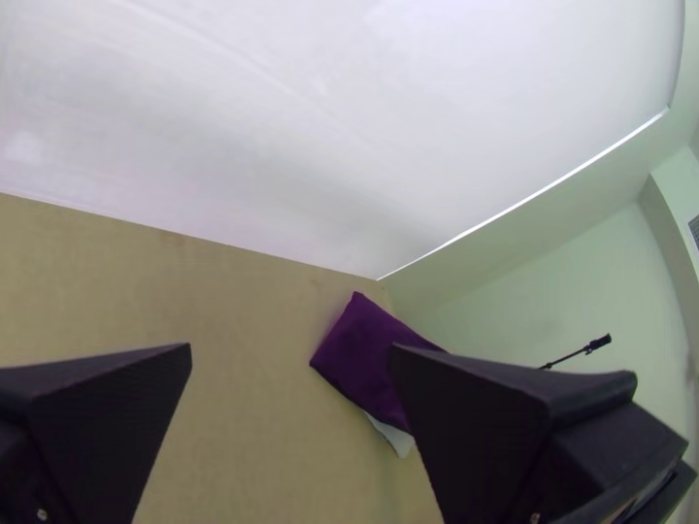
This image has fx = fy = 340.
Question: For the surface at (87, 70) and the surface at (95, 134), which is farther from the camera?
Answer: surface at (95, 134)

Question: Depth of the surface at (138, 381) from the viewer (centimetres)?
Answer: 6.4

Question: How much distance separates the camera from the surface at (430, 46) (centimetres)?
Answer: 42.0

Question: Can you tell me which is farther away, the surface at (134, 152) or the surface at (322, 33)?
Answer: surface at (134, 152)

Question: Find the distance between the surface at (430, 46) and the surface at (138, 381). Use centimetres.
Answer: 53.2

Question: If I drew a straight line from the surface at (134, 152) to the surface at (95, 134), how long would it be (centimetres)?
Answer: 7.3

Question: What's the range from the camera to the surface at (200, 24) (centimetres)?
Answer: 28.9

Question: Give an estimate of the distance between the surface at (200, 24) and the surface at (322, 33). Use centimetres.
Answer: 15.4

